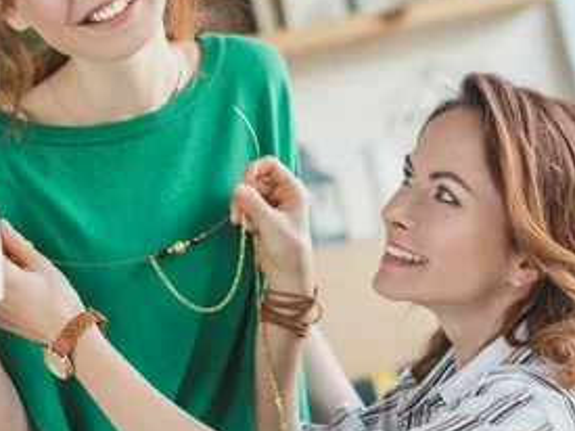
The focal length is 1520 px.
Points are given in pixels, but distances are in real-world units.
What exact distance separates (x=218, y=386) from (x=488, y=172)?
0.32 meters

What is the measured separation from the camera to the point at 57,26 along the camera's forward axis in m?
1.27

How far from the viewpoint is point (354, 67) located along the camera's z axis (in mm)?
3631

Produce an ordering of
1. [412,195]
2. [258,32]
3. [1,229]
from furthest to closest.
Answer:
[258,32], [412,195], [1,229]

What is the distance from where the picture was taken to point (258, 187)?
1352mm

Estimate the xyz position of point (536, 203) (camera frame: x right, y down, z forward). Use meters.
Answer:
(0.23, -0.01, 1.40)

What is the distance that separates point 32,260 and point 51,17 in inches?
8.0

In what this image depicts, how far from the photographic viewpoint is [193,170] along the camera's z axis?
4.50ft

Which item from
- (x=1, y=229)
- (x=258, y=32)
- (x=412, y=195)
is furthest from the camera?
(x=258, y=32)

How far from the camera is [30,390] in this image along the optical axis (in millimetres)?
1347

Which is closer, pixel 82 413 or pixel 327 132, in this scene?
pixel 82 413

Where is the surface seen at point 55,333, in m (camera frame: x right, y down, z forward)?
(-0.18, 0.09, 1.21)

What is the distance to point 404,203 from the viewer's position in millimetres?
1455

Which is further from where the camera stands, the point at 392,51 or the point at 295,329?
the point at 392,51

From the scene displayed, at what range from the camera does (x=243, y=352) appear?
1.42 metres

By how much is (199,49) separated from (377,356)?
1774 mm

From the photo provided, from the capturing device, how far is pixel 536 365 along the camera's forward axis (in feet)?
4.41

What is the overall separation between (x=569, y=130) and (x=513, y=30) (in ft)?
7.73

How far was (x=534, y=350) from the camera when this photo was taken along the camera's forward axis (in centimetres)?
137

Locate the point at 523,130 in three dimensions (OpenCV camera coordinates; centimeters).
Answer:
(22, -8, 142)

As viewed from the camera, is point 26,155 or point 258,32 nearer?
point 26,155

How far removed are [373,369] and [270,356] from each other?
1.79 m

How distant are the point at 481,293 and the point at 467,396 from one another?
117 mm
